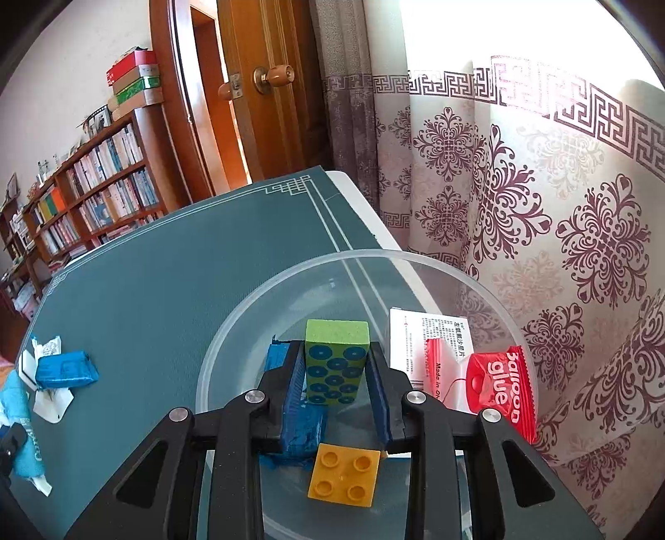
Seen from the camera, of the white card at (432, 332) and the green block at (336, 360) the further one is the white card.
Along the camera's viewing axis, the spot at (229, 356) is 6.7 inches out.
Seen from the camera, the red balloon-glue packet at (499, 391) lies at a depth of 4.1 inches.
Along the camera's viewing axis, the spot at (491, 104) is 6.2 inches out.
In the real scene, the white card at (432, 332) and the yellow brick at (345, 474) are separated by 4.1 inches, point to point.
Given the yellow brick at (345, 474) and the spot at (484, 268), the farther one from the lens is the spot at (484, 268).
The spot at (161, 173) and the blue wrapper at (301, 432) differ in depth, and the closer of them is the blue wrapper at (301, 432).
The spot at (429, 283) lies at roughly 8.2 inches from the camera.
